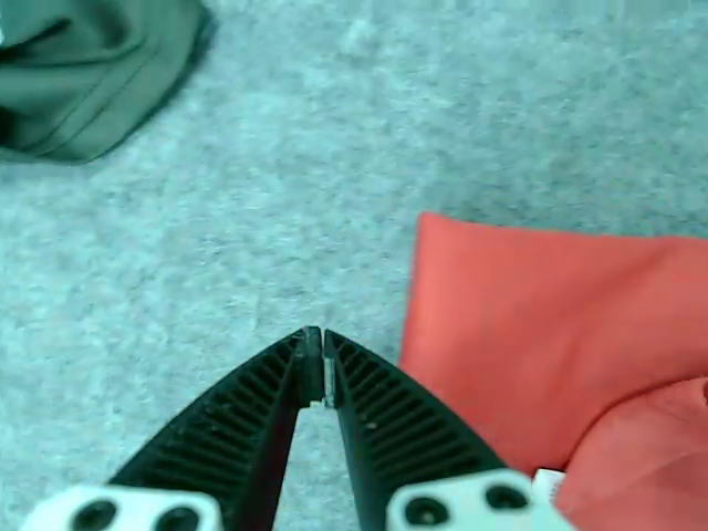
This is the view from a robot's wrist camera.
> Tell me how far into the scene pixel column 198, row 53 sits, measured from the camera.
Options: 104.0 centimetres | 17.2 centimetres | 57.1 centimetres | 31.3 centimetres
17.2 centimetres
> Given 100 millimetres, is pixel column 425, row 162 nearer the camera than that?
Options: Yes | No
No
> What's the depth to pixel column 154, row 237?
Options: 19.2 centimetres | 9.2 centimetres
19.2 centimetres
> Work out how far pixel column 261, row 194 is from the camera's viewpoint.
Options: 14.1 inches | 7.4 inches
7.4 inches
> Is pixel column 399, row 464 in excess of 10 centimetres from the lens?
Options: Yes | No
No
